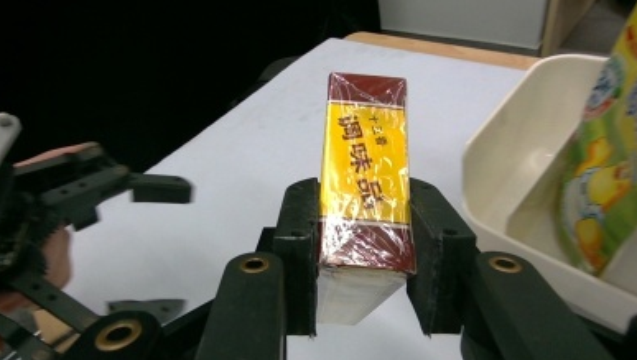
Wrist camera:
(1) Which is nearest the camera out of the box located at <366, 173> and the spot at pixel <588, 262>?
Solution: The box located at <366, 173>, by the look of it.
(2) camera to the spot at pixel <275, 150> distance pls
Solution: I'd estimate 421 mm.
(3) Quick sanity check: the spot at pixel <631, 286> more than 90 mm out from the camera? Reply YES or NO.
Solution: YES
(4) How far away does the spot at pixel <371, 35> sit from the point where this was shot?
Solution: I'd say 596 mm.
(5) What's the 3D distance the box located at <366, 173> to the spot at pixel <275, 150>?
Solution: Approximately 333 mm.
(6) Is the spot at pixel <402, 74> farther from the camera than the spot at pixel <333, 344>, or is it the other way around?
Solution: The spot at pixel <402, 74> is further.
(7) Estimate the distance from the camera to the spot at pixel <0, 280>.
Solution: Somewhere near 182 mm.
